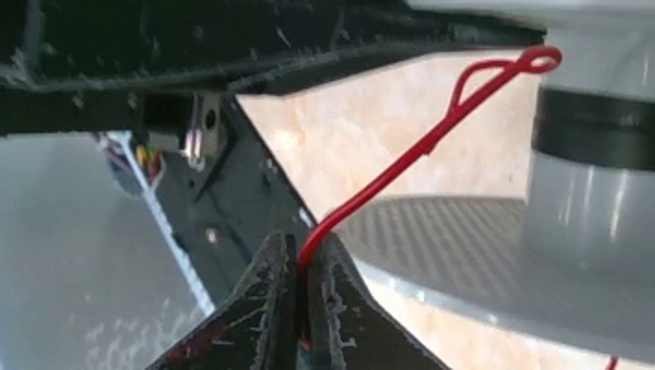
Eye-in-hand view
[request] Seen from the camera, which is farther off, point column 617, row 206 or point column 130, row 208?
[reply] point column 130, row 208
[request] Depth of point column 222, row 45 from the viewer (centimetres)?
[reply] 16.0
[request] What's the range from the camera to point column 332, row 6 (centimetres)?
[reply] 17.0
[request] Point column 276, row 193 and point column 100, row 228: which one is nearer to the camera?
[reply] point column 276, row 193
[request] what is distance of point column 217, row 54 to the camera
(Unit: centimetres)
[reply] 16.0
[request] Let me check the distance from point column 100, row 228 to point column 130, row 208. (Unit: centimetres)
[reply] 5.5
